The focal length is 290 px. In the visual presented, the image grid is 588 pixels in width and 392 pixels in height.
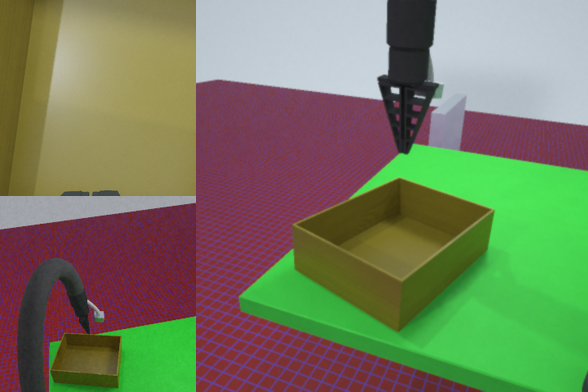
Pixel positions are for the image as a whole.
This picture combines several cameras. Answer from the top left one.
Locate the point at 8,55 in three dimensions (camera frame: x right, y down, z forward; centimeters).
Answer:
(-6.7, -3.2, 22.6)

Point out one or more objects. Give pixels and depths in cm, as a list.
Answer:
- bin [137,83]: 25.6 cm

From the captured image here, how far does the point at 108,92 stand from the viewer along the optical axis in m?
0.261

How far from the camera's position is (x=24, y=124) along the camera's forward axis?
0.275m

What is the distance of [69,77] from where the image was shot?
26.3 cm

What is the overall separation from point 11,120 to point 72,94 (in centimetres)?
5.7

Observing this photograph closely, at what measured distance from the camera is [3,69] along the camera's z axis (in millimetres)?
221

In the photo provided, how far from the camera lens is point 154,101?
0.843 feet

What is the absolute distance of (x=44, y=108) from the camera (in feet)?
0.886

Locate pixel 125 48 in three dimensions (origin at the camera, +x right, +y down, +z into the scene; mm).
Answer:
(24, -43, 252)

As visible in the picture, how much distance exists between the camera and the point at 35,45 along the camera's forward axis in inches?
10.27

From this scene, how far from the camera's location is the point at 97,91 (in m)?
0.262
